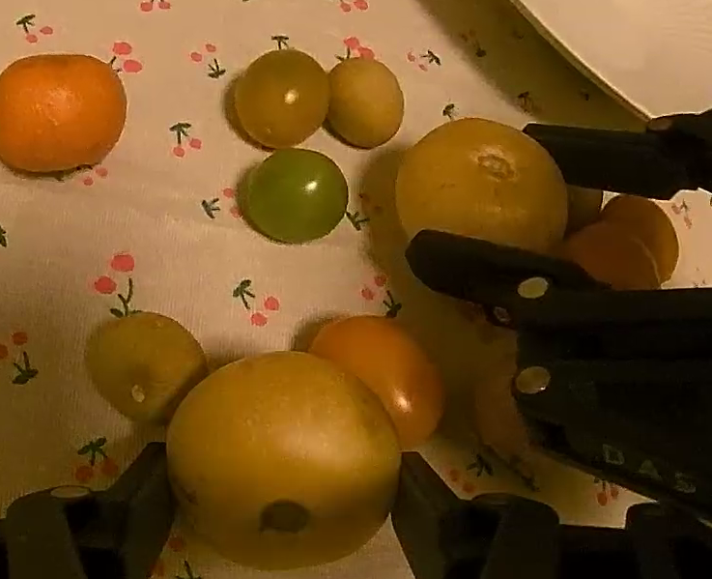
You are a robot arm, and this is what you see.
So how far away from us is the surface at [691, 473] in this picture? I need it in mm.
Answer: 114 mm.
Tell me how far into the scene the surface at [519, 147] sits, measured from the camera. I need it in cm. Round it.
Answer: 20 cm.
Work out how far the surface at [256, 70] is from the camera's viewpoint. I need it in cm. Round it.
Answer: 21 cm.
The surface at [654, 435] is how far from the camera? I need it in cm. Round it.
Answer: 12 cm.
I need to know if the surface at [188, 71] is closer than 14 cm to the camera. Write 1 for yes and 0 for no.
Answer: 0
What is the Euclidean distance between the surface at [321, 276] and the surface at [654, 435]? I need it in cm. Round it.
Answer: 12 cm.
